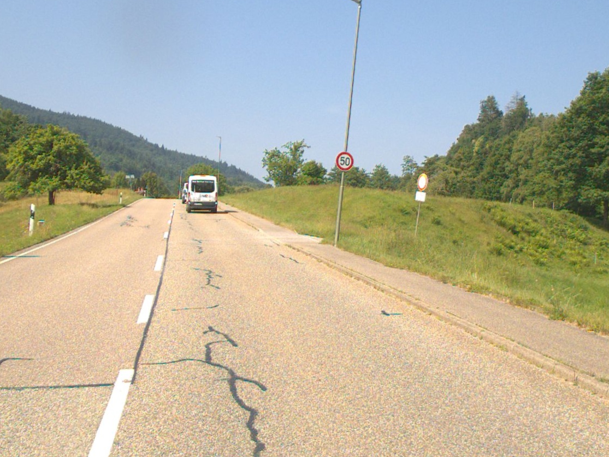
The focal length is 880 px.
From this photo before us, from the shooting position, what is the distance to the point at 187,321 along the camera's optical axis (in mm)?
10764

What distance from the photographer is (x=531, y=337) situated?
944 centimetres

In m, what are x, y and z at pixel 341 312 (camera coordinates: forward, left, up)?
(11.82, -0.49, -1.07)

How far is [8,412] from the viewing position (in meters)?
6.39

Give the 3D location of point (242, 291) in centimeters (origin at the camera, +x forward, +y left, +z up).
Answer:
(1419, 100, -97)

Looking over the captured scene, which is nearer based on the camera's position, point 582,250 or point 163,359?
point 163,359

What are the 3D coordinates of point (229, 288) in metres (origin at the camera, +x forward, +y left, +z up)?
(14.63, 1.25, -0.95)

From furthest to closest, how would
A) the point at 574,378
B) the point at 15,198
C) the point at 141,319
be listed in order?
1. the point at 15,198
2. the point at 141,319
3. the point at 574,378

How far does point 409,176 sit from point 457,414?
26365 mm

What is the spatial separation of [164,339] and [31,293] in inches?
206

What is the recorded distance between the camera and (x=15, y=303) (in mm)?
12645

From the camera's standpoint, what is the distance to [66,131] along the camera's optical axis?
226 feet

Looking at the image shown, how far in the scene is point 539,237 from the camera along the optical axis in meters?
68.2

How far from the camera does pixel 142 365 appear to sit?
26.4 ft

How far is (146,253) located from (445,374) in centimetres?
1576

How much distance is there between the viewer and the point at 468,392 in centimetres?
704

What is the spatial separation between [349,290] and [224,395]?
315 inches

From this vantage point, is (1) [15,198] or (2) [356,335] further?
(1) [15,198]

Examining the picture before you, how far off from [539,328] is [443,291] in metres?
3.89

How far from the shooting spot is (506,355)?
8.81 m

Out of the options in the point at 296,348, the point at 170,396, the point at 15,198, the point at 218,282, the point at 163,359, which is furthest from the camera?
the point at 15,198

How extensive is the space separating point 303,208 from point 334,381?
156 ft
